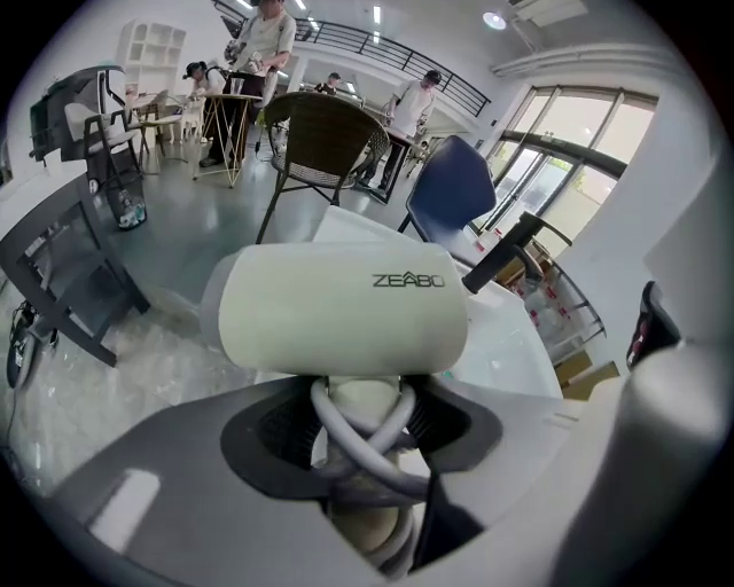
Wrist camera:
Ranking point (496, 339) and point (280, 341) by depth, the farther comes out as point (496, 339).
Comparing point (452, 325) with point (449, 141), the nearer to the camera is point (452, 325).
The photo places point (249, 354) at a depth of 6.8cm.
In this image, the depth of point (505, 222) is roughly 279.6cm.
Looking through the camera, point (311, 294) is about 6.7cm away.
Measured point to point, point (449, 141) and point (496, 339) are 79.6cm apart.
